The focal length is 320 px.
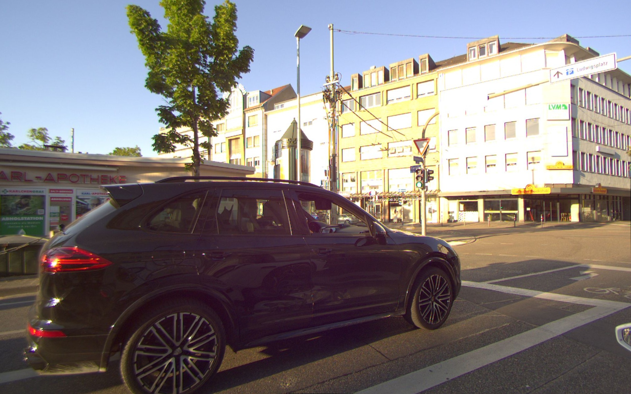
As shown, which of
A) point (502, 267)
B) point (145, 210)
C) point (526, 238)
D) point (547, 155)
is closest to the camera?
point (145, 210)

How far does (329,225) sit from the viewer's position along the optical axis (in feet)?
13.6

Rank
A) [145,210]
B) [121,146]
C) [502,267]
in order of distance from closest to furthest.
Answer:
[145,210], [502,267], [121,146]

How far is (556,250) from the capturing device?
412 inches

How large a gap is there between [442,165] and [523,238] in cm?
2273

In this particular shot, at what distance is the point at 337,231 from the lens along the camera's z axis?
398 cm

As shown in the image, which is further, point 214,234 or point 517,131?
point 517,131

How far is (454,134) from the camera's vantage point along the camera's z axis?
3937 centimetres

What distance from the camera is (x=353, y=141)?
139 feet

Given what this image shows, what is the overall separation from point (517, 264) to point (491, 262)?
576 millimetres

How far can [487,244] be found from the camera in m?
12.6

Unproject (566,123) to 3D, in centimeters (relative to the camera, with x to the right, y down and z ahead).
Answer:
(2349, -687, 3060)

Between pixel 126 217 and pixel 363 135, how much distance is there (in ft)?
133

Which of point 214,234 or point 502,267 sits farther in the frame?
point 502,267

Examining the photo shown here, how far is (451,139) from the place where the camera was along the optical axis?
4001cm

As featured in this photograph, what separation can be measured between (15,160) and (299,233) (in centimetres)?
1703

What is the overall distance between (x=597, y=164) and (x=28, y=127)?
5940cm

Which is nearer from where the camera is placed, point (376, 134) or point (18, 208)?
point (18, 208)

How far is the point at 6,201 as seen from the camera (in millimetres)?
14287

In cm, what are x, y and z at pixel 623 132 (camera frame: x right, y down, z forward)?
(3647, -764, 3863)

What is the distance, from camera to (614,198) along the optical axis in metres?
37.2

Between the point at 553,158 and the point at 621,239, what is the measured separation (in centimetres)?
2039

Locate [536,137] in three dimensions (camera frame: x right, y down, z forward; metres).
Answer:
(20.88, -5.72, 30.92)
